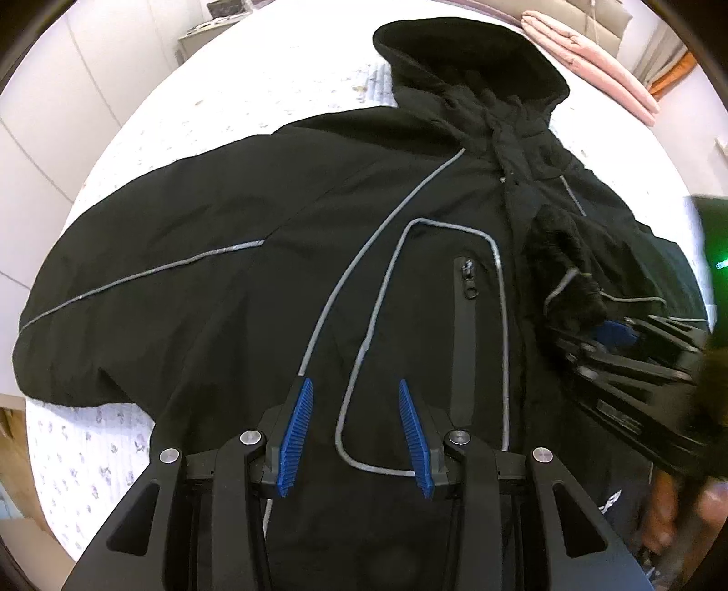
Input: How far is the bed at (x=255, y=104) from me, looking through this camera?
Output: around 9.7 in
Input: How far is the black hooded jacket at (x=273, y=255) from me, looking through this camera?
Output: around 6.8 in
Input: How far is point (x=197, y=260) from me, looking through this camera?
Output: around 6.7 in
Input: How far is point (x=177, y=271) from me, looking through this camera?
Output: around 6.5 in
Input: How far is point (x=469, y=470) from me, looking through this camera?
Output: around 2.3 in
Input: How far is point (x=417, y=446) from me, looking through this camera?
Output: around 2.9 in
